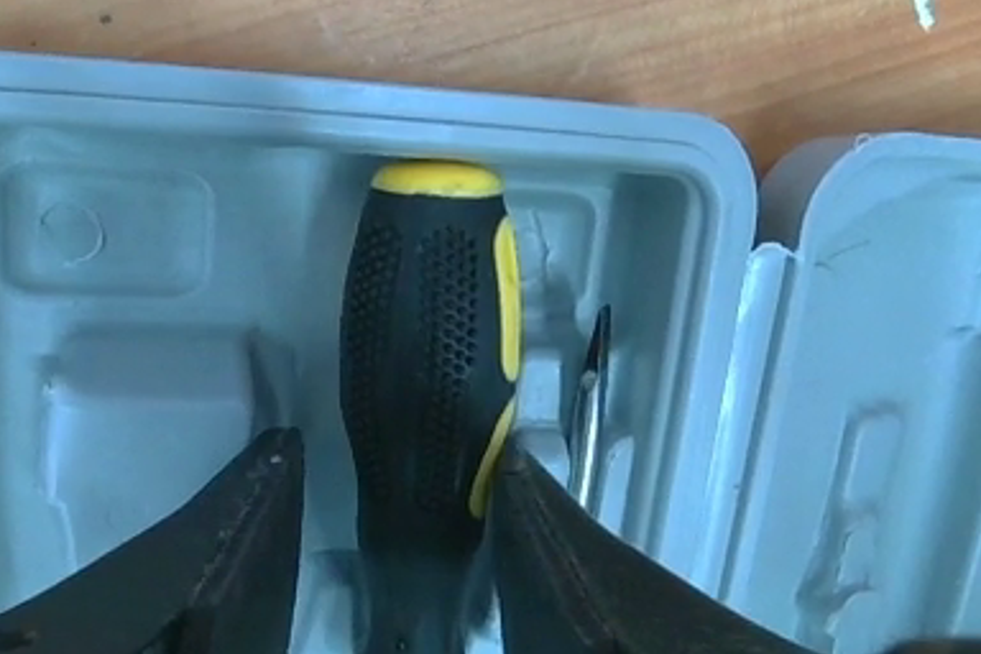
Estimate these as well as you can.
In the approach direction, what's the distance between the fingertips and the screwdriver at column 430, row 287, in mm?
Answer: 10 mm
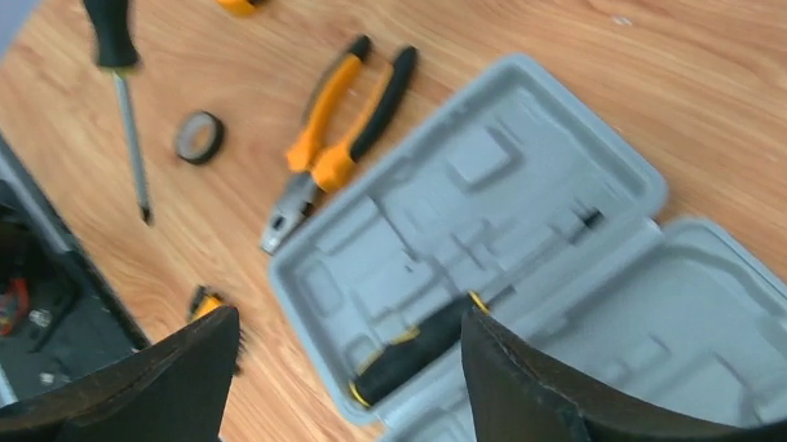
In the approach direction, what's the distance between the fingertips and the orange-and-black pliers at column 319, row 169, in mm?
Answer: 168 mm
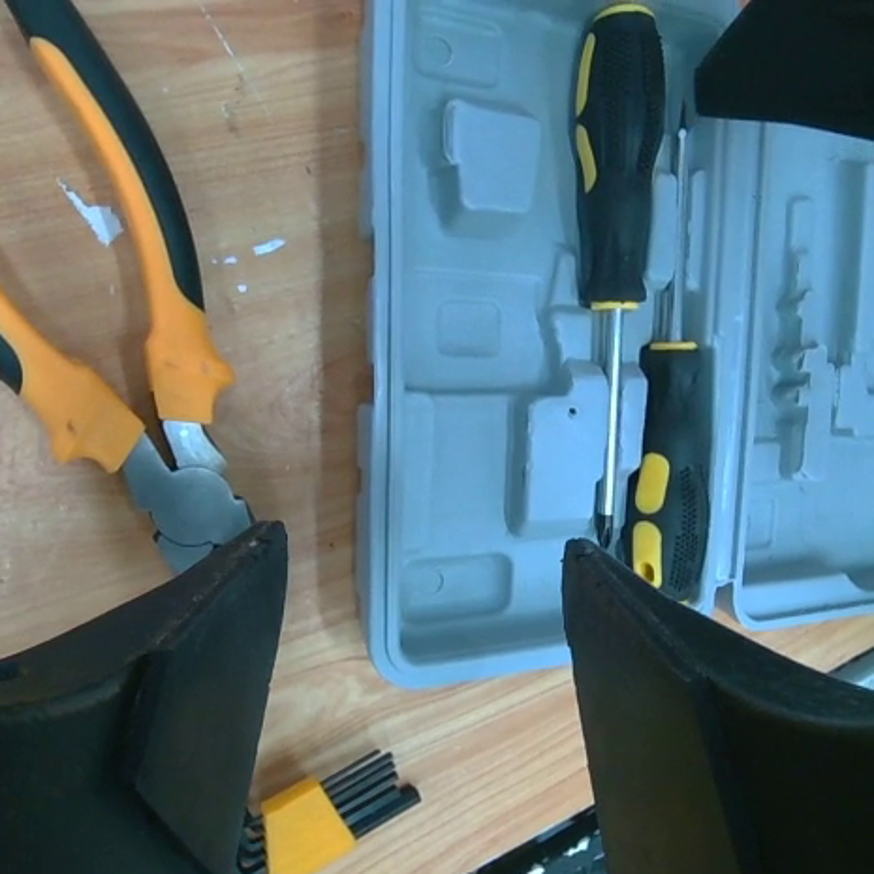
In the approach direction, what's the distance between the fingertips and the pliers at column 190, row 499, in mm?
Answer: 25 mm
